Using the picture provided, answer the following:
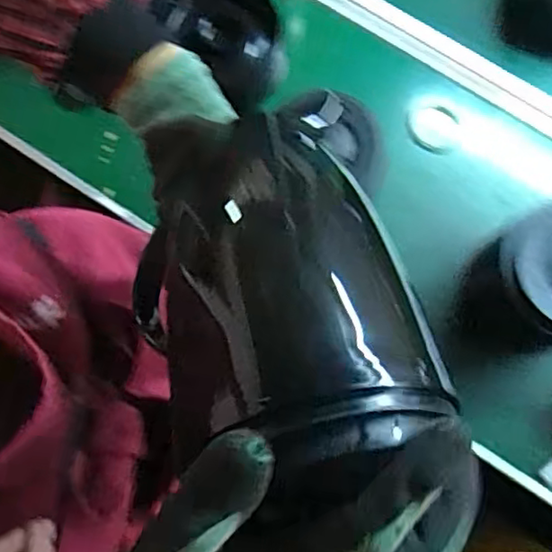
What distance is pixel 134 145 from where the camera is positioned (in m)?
0.665

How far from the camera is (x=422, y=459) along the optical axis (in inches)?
9.39

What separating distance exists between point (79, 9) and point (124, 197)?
309mm

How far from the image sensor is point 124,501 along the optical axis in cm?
47.8

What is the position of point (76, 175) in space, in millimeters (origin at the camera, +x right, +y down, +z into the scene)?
(-210, -108, 660)

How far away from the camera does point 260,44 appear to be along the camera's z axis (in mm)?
661

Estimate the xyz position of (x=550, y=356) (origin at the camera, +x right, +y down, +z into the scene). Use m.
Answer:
(0.272, 0.078, 0.617)

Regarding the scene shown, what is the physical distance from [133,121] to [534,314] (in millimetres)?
354

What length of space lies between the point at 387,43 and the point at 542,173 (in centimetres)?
22.4

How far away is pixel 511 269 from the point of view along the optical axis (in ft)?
1.719

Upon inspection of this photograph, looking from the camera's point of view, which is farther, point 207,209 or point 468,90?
point 468,90

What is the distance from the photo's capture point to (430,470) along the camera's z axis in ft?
0.779

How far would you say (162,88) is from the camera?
374mm

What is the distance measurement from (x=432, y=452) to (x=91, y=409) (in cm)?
31.4

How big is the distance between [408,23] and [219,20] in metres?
0.213

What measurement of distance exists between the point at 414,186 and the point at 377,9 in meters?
0.211

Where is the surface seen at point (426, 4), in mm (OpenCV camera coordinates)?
(185, -333, 726)

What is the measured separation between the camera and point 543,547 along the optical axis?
63.7 centimetres

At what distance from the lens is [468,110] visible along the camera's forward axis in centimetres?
66.9
